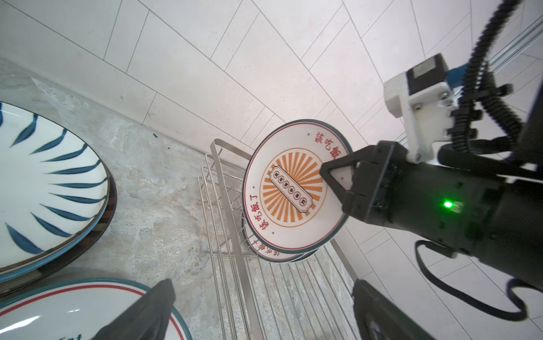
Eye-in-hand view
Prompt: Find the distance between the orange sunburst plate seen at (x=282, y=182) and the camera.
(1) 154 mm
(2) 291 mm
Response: (2)

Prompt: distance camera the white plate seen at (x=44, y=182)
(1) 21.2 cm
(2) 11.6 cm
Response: (1)

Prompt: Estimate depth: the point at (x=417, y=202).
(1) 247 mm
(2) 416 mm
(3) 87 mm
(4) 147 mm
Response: (4)

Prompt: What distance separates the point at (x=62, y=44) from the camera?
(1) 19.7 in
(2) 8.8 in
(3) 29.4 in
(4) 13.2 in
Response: (4)

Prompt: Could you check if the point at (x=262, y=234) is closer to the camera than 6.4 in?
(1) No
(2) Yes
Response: (1)

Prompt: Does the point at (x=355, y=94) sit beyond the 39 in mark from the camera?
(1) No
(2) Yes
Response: (1)

